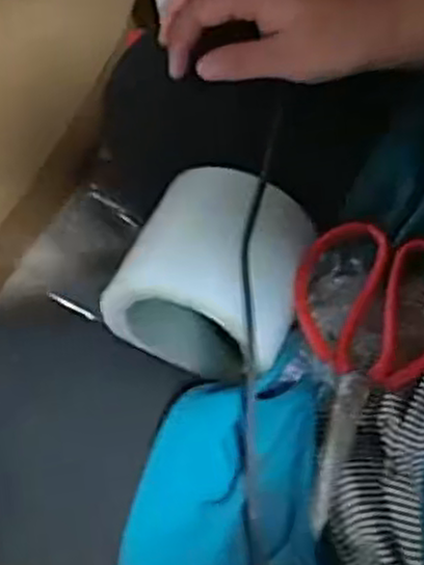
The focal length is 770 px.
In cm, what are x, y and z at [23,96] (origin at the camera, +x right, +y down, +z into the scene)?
(-17.4, -17.2, 71.6)

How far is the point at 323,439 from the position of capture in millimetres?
422

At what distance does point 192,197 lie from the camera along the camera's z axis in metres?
0.458

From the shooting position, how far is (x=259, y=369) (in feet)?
1.418

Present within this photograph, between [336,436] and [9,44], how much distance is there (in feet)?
1.492

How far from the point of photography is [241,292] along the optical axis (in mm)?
422

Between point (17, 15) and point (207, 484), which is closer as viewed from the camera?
point (207, 484)

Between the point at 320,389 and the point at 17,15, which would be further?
the point at 17,15

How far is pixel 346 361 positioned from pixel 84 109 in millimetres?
491

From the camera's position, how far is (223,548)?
0.407m

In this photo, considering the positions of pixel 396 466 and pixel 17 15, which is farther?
pixel 17 15

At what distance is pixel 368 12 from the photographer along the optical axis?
417 mm

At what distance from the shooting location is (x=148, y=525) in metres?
0.409

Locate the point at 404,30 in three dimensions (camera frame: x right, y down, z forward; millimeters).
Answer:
(106, -138, 420)

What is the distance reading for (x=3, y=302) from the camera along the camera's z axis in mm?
922

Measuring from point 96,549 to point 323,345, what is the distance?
17.8cm

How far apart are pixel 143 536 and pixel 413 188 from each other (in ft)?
0.802

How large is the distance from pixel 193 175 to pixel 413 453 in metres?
0.203

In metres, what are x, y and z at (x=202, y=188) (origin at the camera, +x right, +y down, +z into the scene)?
(-0.006, -0.056, 0.459)

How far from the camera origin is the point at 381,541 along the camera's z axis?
0.398m
